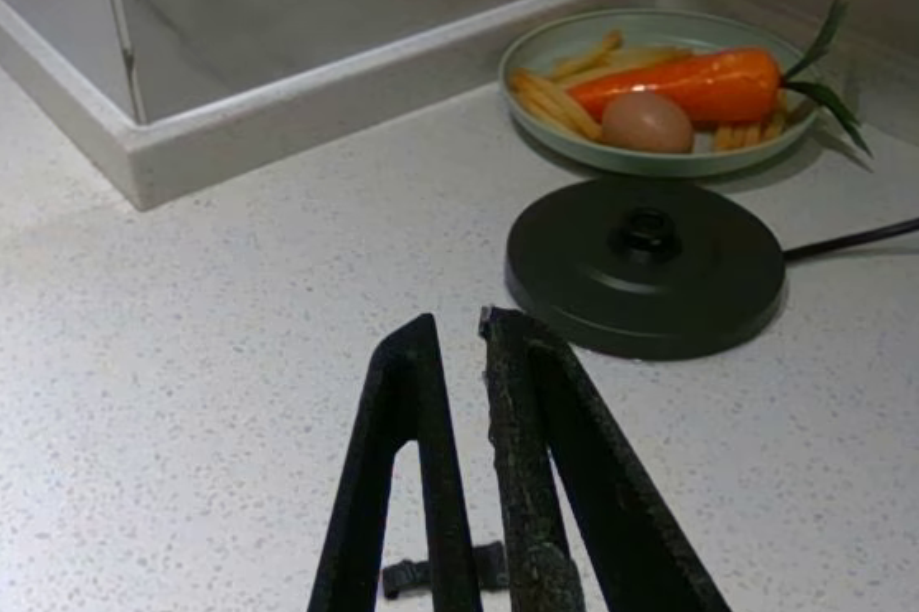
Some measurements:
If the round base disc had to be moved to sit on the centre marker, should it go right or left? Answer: left
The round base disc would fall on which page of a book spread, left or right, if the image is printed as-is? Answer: right
